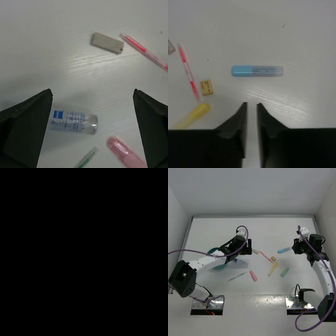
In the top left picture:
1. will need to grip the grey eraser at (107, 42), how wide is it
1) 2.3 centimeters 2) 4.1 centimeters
1
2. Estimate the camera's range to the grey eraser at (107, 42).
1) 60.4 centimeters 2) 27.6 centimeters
2
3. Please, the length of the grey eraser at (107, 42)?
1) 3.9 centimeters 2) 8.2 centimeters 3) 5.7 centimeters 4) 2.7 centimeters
3
